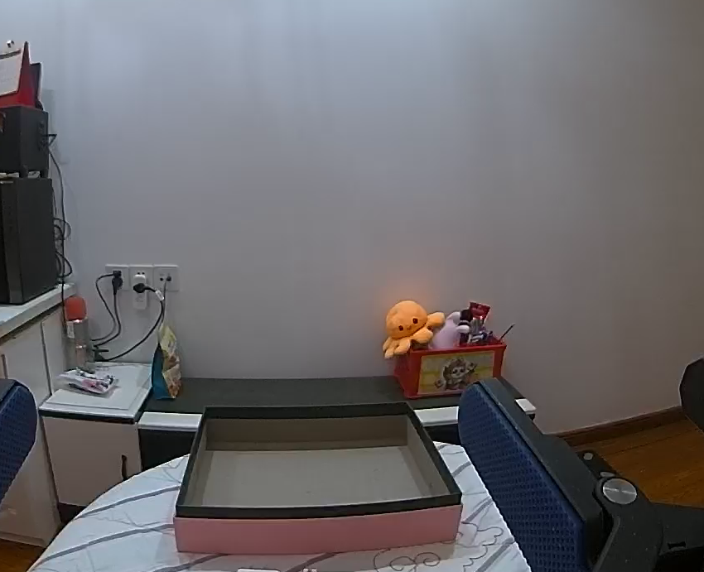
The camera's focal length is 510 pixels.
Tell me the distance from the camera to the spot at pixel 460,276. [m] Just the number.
1.71
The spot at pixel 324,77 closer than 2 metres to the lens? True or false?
True.
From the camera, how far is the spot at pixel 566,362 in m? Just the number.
1.85
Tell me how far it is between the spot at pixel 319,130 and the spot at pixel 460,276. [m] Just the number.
0.67
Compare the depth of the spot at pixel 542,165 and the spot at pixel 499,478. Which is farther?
spot at pixel 542,165
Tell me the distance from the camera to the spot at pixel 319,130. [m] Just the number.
1.55
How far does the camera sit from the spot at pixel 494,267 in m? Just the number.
1.72
